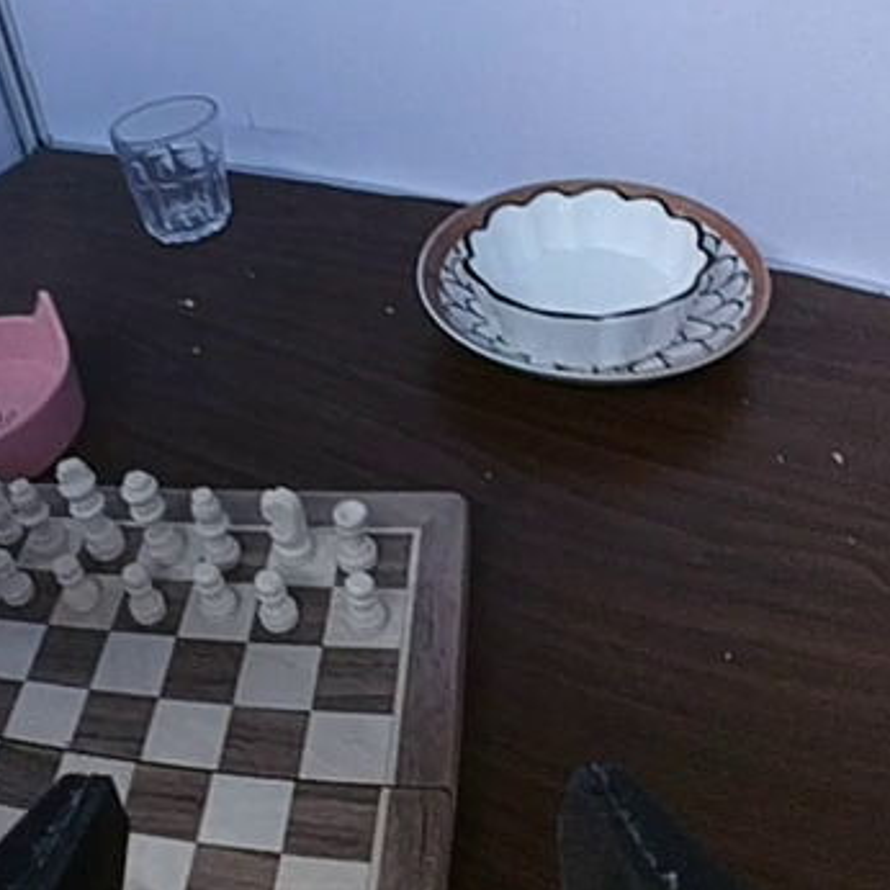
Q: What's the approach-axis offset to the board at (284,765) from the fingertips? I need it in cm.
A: 14.4 centimetres
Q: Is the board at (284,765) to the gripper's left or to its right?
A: left
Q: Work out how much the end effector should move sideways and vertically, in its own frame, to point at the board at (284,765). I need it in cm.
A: left 1.8 centimetres and down 16.5 centimetres
